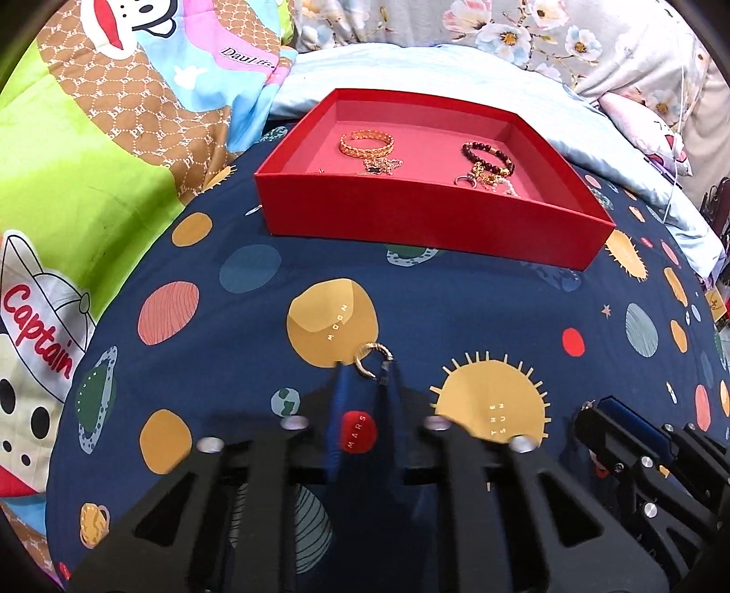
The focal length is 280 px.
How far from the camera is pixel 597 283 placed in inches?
6.41

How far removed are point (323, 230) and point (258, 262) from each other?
0.153 ft

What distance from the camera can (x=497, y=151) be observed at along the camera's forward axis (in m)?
0.27

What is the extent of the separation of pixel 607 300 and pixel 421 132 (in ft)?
0.90

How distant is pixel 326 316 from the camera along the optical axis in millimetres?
143

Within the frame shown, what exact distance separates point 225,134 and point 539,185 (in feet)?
1.13

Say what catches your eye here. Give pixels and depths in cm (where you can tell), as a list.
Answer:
- dark blue sheet [456, 292]: 15.5 cm
- bright cartoon quilt [100, 151]
- pale blue blanket [410, 68]: 48.5 cm
- red tray [429, 227]: 16.2 cm

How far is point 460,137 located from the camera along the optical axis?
298 millimetres

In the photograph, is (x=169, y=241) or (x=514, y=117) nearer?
(x=169, y=241)

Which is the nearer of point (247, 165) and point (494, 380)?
point (494, 380)

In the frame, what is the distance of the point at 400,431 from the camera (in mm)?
76

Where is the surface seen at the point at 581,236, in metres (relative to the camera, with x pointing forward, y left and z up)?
(0.144, -0.145, 0.040)

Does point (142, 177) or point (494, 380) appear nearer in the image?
point (494, 380)

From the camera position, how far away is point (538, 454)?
5.8cm

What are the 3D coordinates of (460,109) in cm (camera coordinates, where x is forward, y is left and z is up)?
(28.5, -12.1, 23.8)

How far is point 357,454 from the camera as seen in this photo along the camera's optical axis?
0.349ft

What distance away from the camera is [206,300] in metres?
0.15

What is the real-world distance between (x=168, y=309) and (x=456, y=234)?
0.614 ft
